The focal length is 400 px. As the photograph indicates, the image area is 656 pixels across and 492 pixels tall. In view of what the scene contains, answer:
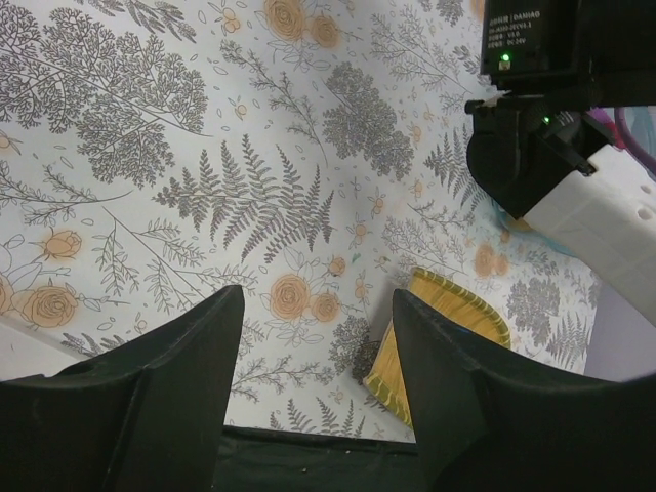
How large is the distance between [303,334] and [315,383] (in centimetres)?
5.0

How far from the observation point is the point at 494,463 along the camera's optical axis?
6.4 cm

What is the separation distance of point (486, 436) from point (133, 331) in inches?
10.59

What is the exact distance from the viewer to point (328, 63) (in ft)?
1.19

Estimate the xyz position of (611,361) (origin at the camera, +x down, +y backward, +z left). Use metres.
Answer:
(0.199, -0.709, -0.520)

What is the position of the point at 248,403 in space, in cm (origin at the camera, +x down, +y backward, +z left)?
(12.8, -33.3, 5.9)

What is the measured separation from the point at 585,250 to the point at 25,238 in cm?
35.7

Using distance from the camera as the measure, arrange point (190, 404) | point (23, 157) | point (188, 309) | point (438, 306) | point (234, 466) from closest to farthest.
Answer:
point (190, 404), point (23, 157), point (188, 309), point (234, 466), point (438, 306)

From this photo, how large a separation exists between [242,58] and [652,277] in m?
0.32

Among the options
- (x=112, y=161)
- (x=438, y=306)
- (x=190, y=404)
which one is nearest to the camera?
(x=190, y=404)

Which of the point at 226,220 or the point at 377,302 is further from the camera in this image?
the point at 377,302

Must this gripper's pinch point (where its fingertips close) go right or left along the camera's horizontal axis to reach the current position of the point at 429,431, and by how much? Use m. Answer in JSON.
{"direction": "right", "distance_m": 0.028}

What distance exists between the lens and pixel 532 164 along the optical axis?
0.855 feet

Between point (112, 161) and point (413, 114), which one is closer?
point (112, 161)

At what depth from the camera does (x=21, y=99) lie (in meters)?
0.24

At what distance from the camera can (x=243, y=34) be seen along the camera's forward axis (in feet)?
1.03

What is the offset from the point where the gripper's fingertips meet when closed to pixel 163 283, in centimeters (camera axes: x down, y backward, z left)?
(0.6, -14.0, 11.2)

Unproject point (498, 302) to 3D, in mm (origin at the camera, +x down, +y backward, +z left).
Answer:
(71, -537, -240)

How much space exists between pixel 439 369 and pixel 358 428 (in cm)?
35.3

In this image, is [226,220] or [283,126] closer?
[226,220]

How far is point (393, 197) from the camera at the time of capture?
0.42 meters

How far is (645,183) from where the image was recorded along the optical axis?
248 mm

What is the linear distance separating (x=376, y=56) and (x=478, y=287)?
301mm

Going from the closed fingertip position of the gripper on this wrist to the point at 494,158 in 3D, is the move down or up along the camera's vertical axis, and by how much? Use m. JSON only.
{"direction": "up", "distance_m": 0.079}

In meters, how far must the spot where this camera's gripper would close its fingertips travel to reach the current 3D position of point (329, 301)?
0.23

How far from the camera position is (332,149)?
36.9 cm

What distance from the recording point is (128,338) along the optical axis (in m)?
0.28
